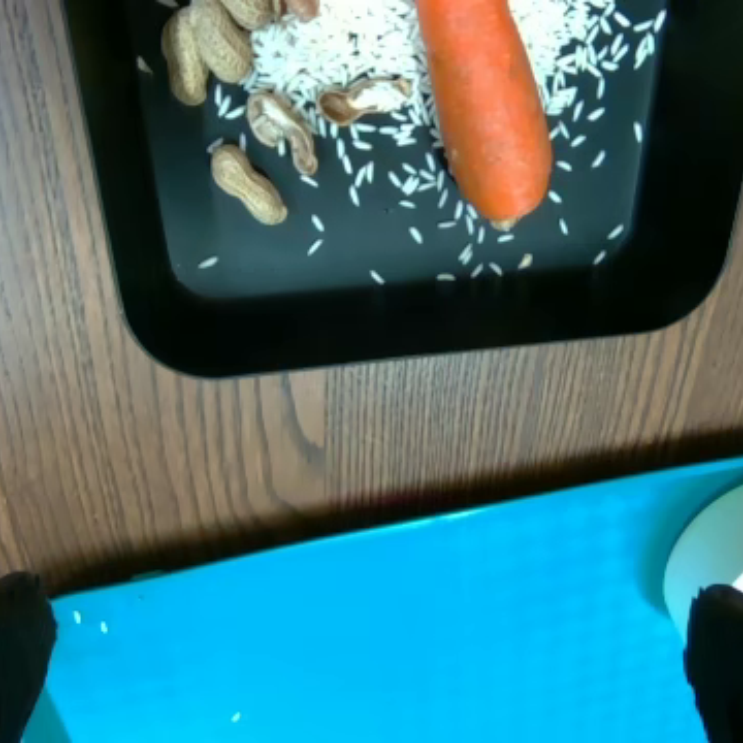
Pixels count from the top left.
From the wrist cam's point of view, where is the carrot relative to the gripper's aim, horizontally and vertically? Go 0.032 m to the right and 0.061 m up.
Find the depth of the carrot. Roughly 0.187 m.
How far should you strafe to line up with the black tray seen at [283, 310]? That's 0.030 m to the left.
